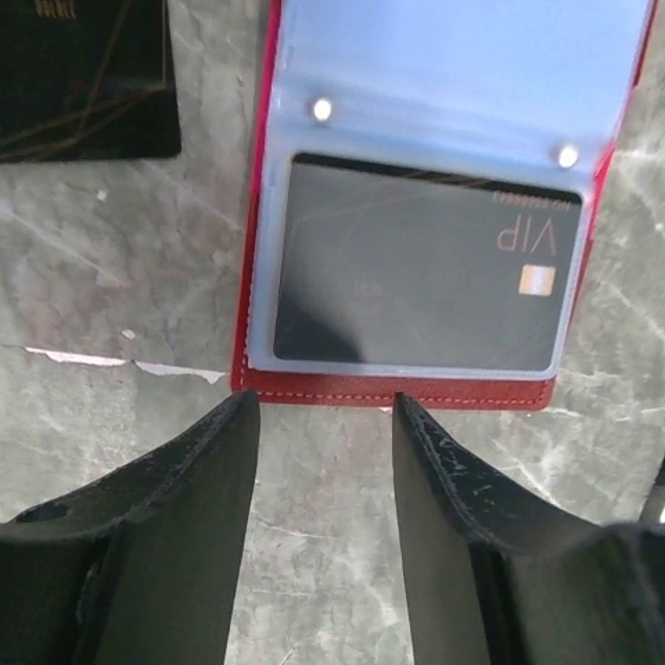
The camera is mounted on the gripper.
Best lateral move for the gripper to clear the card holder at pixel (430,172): left.
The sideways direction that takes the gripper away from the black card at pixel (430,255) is left.
